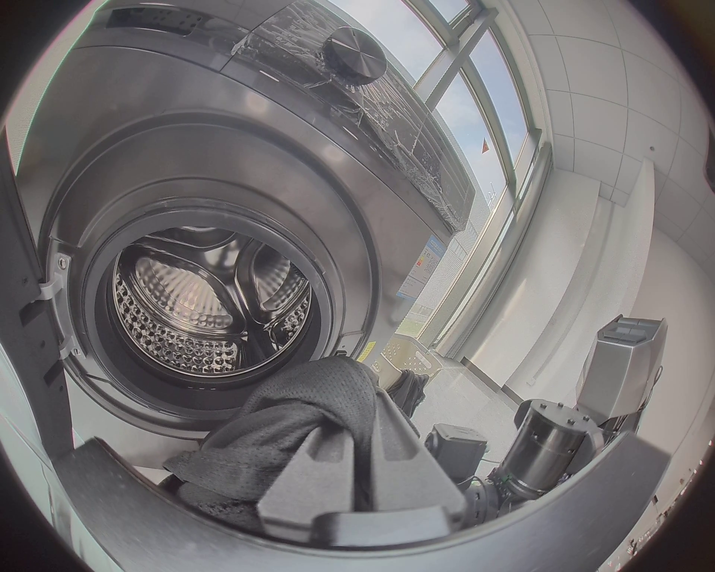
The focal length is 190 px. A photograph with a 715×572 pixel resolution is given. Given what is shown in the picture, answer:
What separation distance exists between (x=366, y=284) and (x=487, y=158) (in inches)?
74.84

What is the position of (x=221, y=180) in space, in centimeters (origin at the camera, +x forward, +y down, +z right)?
(12.7, -8.7, -11.2)

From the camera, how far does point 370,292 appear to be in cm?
28.0

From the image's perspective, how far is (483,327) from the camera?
2048mm

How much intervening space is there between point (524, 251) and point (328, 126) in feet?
8.63

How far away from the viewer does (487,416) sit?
124.2 centimetres

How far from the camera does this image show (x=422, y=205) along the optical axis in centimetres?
24.0

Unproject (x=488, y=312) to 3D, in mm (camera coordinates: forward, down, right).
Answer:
(2039, 317, 1576)

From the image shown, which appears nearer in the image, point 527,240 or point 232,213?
point 232,213

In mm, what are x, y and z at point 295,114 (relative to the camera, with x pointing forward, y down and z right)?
(121, -140, -50)

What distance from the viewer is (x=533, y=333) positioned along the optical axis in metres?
1.66

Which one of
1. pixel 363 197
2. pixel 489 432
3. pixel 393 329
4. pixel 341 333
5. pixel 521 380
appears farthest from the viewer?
pixel 521 380

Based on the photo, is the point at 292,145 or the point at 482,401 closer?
the point at 292,145

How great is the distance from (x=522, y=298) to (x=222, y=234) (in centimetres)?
263.7

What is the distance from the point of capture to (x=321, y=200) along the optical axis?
7.08 inches

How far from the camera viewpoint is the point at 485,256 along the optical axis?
66.63 inches

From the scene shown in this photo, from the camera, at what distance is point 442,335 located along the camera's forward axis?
1.92 m

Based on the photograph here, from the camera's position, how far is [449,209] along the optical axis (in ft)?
0.86

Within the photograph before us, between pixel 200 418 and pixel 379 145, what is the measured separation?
44.8 centimetres

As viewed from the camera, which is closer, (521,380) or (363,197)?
(363,197)

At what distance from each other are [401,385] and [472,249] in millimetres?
1767

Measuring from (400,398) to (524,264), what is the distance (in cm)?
228.1

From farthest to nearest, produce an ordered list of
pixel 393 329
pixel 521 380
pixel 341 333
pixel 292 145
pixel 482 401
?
pixel 521 380 → pixel 482 401 → pixel 393 329 → pixel 341 333 → pixel 292 145
